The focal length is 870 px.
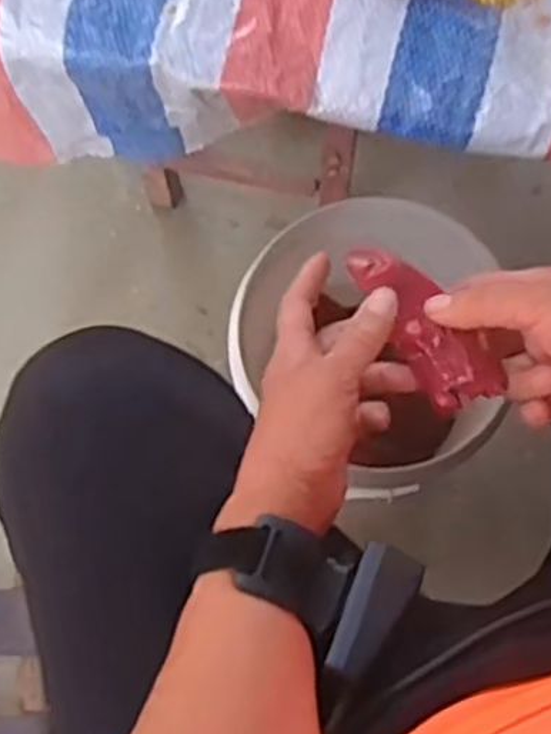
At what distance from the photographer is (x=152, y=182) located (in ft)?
3.067

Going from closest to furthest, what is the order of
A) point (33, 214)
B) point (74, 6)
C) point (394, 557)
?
1. point (394, 557)
2. point (74, 6)
3. point (33, 214)

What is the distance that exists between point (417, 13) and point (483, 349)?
21.6 cm

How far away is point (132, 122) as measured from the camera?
60.1 cm

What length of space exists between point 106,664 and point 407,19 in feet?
1.321

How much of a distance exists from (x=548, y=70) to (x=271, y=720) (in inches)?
15.42

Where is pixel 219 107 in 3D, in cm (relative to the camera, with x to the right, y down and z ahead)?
(-3.7, -17.3, 58.1)

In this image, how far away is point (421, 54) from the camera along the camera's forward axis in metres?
0.514

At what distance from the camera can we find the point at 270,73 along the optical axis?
1.724 ft

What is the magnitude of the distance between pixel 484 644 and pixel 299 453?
0.119 metres

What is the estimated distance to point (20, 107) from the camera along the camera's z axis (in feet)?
1.990

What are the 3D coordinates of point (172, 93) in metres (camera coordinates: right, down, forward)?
(-0.065, -0.172, 0.548)

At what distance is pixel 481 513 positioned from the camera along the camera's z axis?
36.19 inches

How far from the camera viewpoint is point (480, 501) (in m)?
0.918

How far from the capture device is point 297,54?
527 mm

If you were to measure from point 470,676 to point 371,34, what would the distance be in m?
0.361

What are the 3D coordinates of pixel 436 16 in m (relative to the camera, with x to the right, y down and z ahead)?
(0.096, -0.209, 0.517)

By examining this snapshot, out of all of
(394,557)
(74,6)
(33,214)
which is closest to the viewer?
(394,557)

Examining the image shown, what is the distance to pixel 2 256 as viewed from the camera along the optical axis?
99.6 centimetres

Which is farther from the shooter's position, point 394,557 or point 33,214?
point 33,214

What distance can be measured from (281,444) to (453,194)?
682mm

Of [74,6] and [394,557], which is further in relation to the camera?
[74,6]

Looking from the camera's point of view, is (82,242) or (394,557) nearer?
(394,557)
